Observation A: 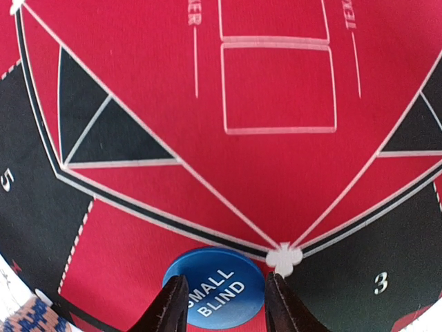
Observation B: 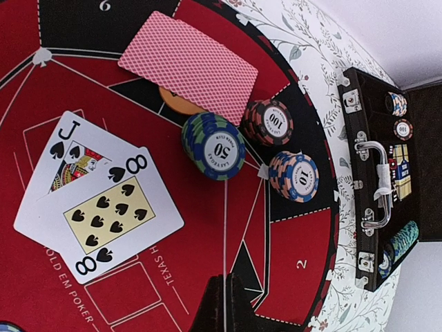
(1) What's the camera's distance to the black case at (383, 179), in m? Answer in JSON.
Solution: {"answer_m": 0.222}
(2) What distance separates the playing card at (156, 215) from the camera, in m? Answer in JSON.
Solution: {"answer_m": 0.155}
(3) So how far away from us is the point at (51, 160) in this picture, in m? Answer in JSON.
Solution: {"answer_m": 0.125}
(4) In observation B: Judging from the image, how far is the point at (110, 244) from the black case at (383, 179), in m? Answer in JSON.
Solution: {"answer_m": 0.271}
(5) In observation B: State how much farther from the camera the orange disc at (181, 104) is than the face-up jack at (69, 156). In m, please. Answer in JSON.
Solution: {"answer_m": 0.037}
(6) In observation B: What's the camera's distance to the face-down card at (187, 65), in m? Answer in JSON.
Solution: {"answer_m": 0.174}
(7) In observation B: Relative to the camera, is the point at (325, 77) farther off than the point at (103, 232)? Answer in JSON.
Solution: {"answer": true}
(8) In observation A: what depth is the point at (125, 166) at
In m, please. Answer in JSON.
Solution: {"answer_m": 0.092}
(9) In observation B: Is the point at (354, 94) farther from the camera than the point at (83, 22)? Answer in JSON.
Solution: {"answer": true}
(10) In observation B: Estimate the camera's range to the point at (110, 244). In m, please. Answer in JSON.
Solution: {"answer_m": 0.138}
